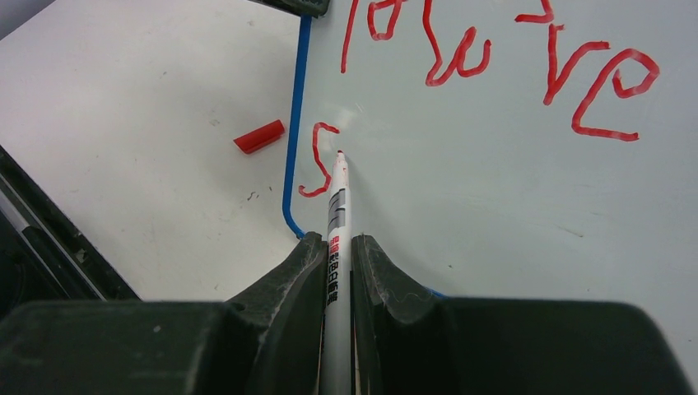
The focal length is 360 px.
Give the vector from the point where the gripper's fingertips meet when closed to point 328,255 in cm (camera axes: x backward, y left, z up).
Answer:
(1.7, 0.3, -0.3)

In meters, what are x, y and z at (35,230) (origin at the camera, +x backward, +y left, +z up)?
(-0.291, 0.256, -0.028)

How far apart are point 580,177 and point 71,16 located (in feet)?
1.72

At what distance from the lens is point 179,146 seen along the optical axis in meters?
0.31

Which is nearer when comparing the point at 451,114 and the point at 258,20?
the point at 451,114

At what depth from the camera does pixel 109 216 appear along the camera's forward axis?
0.29 metres

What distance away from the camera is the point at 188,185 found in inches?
11.60

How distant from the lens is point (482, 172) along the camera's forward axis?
0.17 meters

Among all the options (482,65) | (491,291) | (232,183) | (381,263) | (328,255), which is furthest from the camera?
(232,183)

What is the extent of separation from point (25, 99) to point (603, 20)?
47.9 centimetres

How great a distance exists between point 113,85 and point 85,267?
185 millimetres

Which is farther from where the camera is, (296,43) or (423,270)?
(296,43)

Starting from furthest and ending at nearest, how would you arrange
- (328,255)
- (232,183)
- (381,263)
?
(232,183) > (328,255) > (381,263)

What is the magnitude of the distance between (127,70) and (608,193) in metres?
0.41

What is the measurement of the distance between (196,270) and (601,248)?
252mm

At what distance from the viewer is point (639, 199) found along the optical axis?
148mm

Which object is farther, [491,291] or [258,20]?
[258,20]

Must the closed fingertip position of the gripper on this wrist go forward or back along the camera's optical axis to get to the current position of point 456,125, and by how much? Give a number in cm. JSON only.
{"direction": "forward", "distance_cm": 1.9}

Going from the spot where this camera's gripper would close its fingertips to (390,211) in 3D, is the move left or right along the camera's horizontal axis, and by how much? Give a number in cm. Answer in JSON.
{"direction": "right", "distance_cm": 2.8}

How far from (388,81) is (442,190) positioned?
0.201ft

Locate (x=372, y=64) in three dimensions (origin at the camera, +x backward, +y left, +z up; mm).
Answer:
(-174, -13, 65)

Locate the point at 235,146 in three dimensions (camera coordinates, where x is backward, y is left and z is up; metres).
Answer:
(-0.305, 0.094, 0.044)

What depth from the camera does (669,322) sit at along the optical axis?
16.3cm

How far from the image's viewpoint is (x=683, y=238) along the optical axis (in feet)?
0.48

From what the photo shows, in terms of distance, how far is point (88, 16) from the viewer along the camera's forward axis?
15.65 inches

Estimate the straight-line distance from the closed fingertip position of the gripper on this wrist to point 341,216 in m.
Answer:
0.01

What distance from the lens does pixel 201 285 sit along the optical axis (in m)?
0.26
